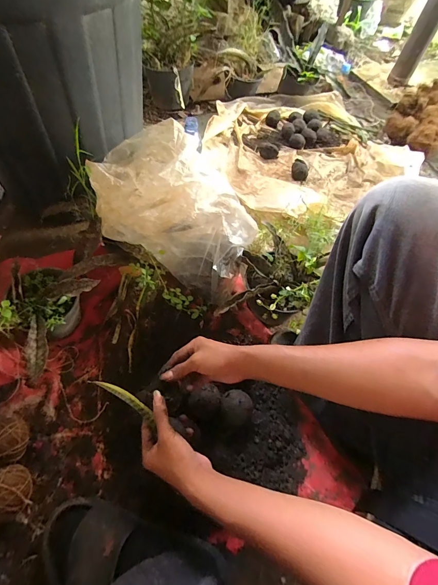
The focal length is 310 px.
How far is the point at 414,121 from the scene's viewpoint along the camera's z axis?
110.2 cm

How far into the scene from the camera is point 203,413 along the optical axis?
0.570 metres

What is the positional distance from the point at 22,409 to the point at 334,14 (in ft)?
7.456

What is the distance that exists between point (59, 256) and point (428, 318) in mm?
725

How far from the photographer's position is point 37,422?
22.16 inches

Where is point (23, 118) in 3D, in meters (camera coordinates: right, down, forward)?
(-0.362, -0.321, 0.519)

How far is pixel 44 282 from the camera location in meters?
0.597

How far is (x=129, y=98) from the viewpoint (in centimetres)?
61.1

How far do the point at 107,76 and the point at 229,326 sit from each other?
557mm

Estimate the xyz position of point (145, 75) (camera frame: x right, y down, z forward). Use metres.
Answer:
(-0.279, -0.812, 1.067)

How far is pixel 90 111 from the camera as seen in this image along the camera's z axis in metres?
0.552

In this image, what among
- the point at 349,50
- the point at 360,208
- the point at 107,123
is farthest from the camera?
the point at 349,50

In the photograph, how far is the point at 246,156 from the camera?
98.6 centimetres

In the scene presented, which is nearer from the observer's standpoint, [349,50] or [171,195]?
[171,195]

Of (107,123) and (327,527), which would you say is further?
(107,123)

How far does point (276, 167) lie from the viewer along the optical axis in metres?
0.984

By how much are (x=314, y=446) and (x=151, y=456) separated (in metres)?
0.323

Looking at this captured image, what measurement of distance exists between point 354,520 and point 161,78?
125.8cm

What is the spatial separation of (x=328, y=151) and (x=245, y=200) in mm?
437

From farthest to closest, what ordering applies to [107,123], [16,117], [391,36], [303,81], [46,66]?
1. [391,36]
2. [303,81]
3. [107,123]
4. [16,117]
5. [46,66]

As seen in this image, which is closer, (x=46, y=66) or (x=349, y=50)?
(x=46, y=66)

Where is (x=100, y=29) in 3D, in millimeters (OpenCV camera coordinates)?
(-195, -430, 455)

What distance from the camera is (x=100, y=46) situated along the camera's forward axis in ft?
1.562
